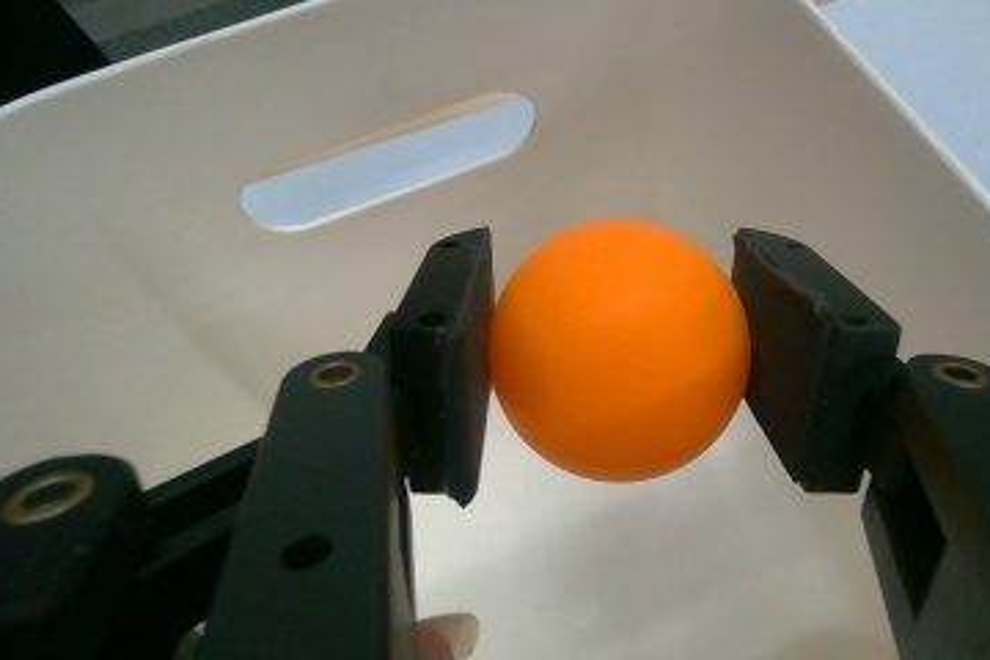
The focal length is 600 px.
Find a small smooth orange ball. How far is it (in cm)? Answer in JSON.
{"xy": [617, 325], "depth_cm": 9.6}
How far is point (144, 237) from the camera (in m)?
0.15
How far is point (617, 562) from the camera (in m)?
0.21
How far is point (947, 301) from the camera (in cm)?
10.9
